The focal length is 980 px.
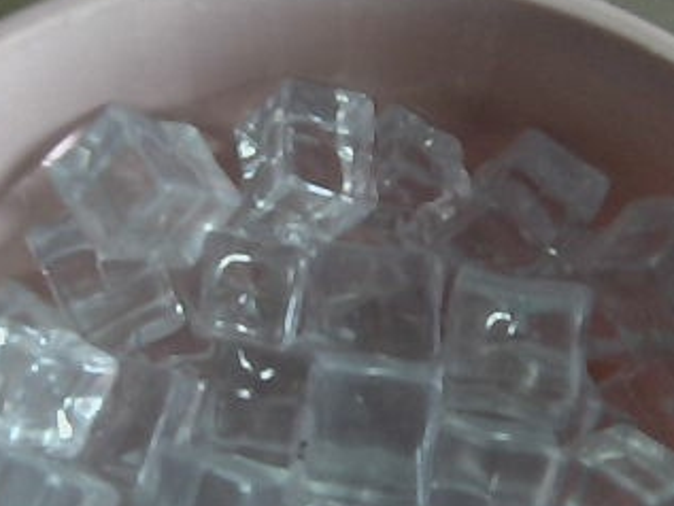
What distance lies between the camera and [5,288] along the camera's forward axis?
0.617ft

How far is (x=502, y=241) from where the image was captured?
18.2 centimetres

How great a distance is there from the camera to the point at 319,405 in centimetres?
17.7

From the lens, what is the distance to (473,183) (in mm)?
185

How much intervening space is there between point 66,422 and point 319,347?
0.152ft

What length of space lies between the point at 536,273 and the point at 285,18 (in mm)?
67

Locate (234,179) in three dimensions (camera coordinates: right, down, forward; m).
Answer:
(-0.019, -0.013, 0.180)

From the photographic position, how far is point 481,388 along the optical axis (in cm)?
17.6

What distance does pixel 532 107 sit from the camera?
17.2 cm

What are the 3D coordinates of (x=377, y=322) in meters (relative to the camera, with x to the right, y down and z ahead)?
(0.007, 0.012, 0.178)

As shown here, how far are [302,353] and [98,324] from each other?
3.7 centimetres

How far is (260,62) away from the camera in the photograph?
0.169 metres

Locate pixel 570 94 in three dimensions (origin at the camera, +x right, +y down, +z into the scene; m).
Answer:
(0.039, -0.026, 0.161)

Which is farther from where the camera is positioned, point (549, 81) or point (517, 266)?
point (517, 266)

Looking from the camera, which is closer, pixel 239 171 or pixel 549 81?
pixel 549 81

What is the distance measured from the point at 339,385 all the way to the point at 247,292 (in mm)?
23

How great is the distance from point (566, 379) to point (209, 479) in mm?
66

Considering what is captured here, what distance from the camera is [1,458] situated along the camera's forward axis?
0.571 feet

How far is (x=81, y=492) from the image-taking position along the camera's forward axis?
0.578ft

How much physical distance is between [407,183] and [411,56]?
28mm
